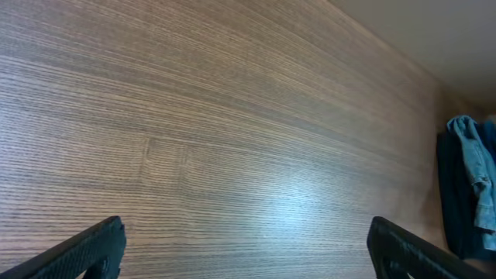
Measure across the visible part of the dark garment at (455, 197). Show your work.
Real size ~ 23.6 cm
Opposite edges: (437, 142), (475, 258)
Apparent size = sqrt((475 - 437)**2 + (258 - 142)**2) = 122 px
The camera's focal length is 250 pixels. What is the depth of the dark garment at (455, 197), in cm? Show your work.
Depth = focal length * real size / apparent size = 250 * 23.6 / 122 = 48.4 cm
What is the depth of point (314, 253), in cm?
31.4
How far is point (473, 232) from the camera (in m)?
0.483
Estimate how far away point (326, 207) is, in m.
0.338
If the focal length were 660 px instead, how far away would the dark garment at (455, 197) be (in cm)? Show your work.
Depth = focal length * real size / apparent size = 660 * 23.6 / 122 = 127.7 cm
